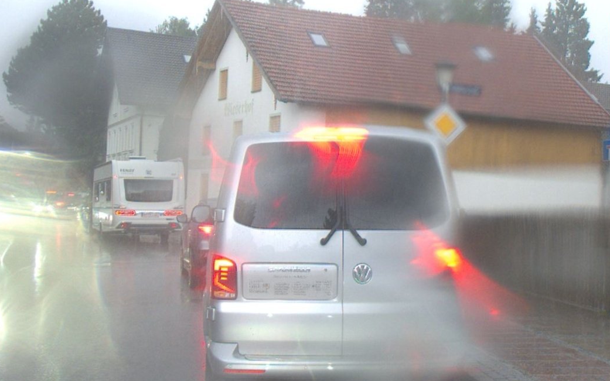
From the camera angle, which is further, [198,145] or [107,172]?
[198,145]

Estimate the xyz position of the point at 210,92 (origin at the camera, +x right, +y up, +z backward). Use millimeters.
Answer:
(-4302, 4282, -43499)

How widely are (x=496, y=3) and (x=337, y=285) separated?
41.6ft

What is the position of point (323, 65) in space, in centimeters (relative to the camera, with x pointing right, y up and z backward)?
(73, 467, -3716)

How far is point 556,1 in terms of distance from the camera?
57.8 ft

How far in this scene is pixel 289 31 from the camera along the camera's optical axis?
39.3m

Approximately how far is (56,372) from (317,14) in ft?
113

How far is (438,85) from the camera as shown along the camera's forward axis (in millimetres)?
38166

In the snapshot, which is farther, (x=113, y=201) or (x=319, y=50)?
(x=319, y=50)

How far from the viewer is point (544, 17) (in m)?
17.6

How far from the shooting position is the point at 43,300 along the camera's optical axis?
13703 mm

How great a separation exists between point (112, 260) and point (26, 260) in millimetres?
9106

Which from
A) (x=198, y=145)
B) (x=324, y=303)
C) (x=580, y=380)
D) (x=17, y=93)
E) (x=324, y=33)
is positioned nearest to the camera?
(x=324, y=303)

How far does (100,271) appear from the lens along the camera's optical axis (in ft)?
95.9

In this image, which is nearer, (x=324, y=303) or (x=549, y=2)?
(x=324, y=303)

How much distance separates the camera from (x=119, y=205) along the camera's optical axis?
2949 centimetres

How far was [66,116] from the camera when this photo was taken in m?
78.4

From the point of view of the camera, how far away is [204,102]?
44410 millimetres

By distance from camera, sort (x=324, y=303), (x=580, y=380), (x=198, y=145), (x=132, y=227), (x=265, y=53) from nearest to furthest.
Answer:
(x=324, y=303) → (x=580, y=380) → (x=132, y=227) → (x=265, y=53) → (x=198, y=145)

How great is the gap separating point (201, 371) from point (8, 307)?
788cm

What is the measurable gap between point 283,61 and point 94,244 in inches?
442

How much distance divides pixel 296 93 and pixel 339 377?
28793 millimetres

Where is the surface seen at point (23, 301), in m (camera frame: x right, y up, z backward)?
(-4.08, -1.53, -13.83)
